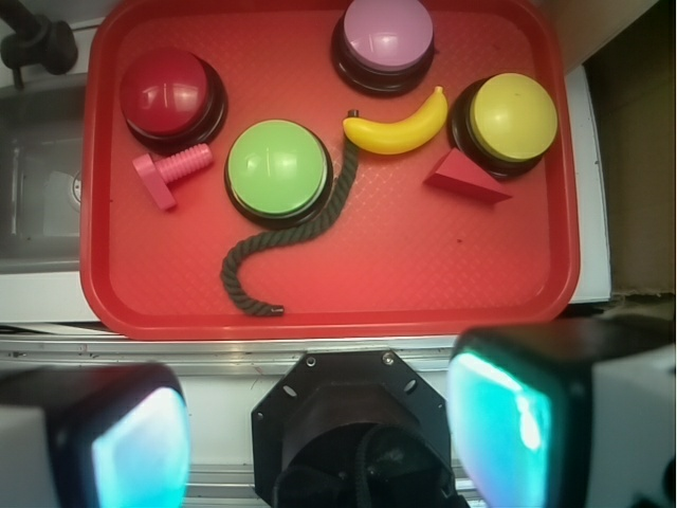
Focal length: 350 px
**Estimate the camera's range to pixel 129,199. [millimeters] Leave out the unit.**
286

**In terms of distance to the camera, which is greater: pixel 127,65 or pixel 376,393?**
pixel 127,65

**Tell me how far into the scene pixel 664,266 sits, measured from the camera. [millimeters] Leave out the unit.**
253

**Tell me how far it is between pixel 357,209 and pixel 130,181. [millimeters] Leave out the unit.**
191

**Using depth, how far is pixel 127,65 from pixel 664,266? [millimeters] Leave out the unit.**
482

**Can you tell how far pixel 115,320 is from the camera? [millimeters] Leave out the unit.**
271

